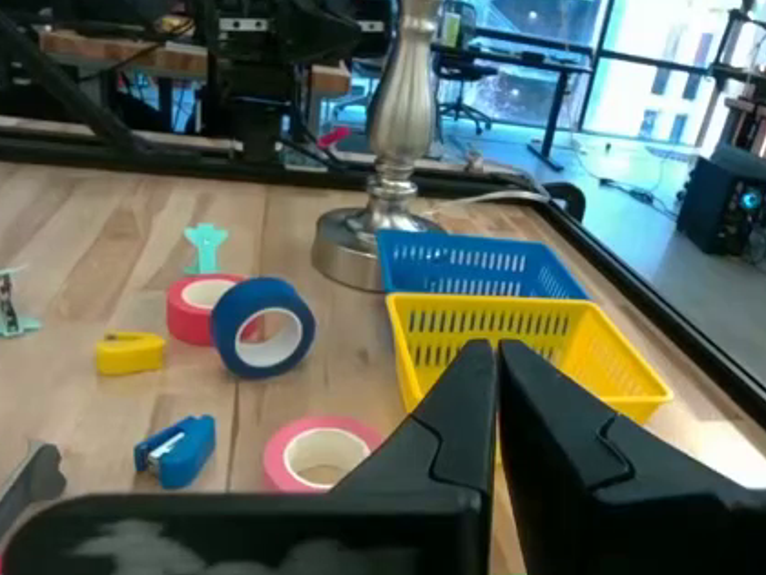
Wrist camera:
### Suppose the pink tape roll seen at column 327, row 440 and the red tape roll seen at column 192, row 294 trade spots. Would the pink tape roll seen at column 327, row 440 then be the one farther left in the image?
yes

### Sorting the image centre and the blue tape roll seen at column 265, row 298 by x ascending, which comes first, the centre or the object?
the object

### Would a person facing the camera see the pink tape roll seen at column 327, row 440 to the left of the red tape roll seen at column 192, row 294?
yes

### Printing this photo line by line beginning at the top, would the blue tape roll seen at column 265, row 298 start printing earlier than the pink tape roll seen at column 327, row 440?
yes

